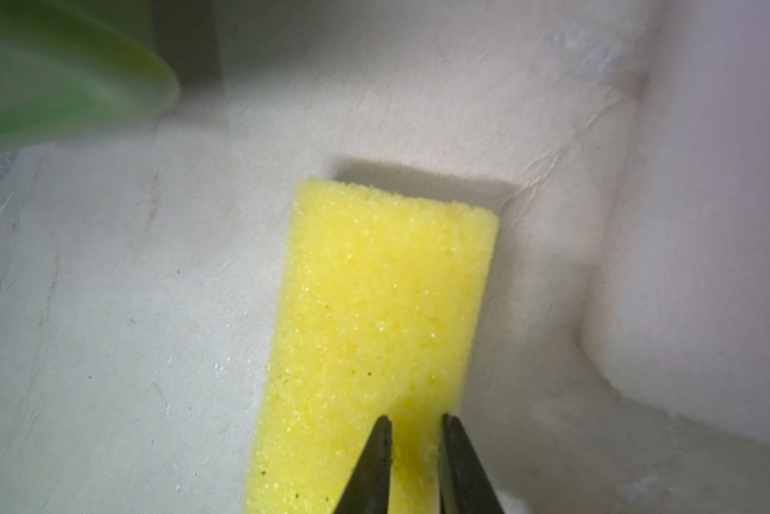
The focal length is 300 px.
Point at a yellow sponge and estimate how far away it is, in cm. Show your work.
Position in the image: (388, 258)
Opposite edges: (271, 353), (461, 387)
Size in the image = √((461 - 271)² + (387 - 353)²) = 193 px
Real size ≈ 6.4 cm
Distance from the camera = focal length × real size / size in the image = 300 × 6.4 / 193 = 9.9 cm
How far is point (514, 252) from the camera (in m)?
0.105
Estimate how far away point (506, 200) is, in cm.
10.5
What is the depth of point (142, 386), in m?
0.151
